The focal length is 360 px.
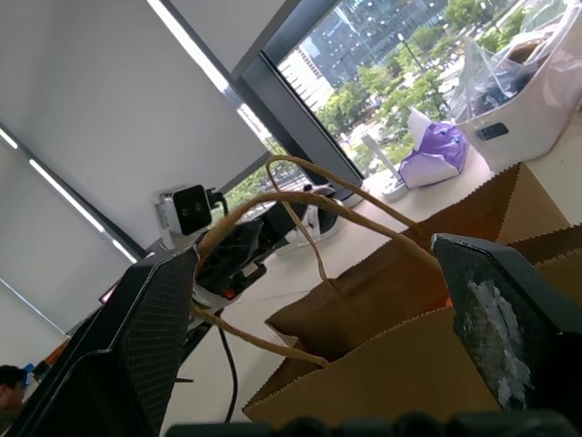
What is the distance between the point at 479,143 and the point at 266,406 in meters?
0.448

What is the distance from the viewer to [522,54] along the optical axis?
1.593ft

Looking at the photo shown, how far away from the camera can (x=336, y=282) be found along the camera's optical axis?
306 millimetres

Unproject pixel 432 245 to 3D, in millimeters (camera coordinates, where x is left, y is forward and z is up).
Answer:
(-43, 106, -8)

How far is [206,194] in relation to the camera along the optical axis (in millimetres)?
394

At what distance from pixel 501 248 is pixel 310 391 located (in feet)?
0.525

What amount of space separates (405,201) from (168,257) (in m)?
0.583

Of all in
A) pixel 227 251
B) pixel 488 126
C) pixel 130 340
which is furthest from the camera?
pixel 488 126

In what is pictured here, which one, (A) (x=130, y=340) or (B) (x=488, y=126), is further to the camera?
(B) (x=488, y=126)

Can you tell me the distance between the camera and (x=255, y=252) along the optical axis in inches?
12.04

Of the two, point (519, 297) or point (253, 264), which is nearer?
point (519, 297)

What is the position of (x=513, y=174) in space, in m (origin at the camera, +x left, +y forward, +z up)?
(-0.151, 0.239, 0.030)

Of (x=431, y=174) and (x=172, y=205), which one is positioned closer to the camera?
(x=172, y=205)

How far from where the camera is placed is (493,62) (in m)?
0.497

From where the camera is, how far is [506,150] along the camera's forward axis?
470 mm

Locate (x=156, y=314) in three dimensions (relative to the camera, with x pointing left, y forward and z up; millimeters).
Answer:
(27, 75, -20)

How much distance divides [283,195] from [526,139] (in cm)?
38.6

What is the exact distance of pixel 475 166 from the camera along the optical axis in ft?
1.817

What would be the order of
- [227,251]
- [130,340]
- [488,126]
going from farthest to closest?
1. [488,126]
2. [227,251]
3. [130,340]

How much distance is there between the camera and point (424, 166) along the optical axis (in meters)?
0.604

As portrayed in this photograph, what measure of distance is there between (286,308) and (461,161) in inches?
16.81

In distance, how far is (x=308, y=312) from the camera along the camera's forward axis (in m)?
0.317
